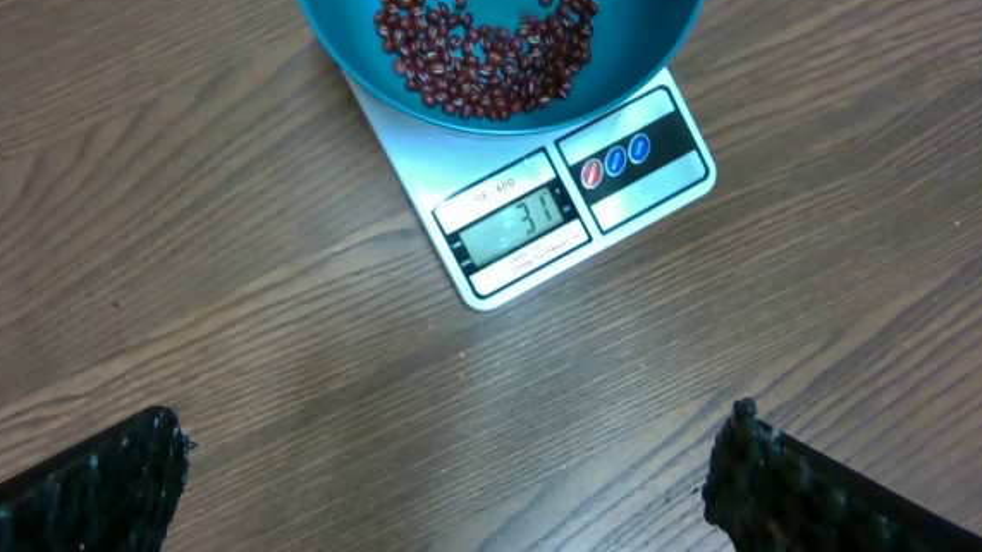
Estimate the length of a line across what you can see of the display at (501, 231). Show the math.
Physical size ≈ 5.2 cm
Endpoints: (468, 250), (556, 203)
Size in pixels = √((556 − 468)² + (250 − 203)²) = 100 px
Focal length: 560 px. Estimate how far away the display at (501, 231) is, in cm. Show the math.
Distance from the camera = focal length × physical size ÷ size in pixels = 560 × 5.2 ÷ 100 = 29.1 cm
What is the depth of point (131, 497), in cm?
8.2
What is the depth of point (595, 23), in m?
0.278
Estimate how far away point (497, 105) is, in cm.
27.0
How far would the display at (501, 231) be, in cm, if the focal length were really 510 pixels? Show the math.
Distance from the camera = focal length × physical size ÷ size in pixels = 510 × 5.2 ÷ 100 = 26.5 cm
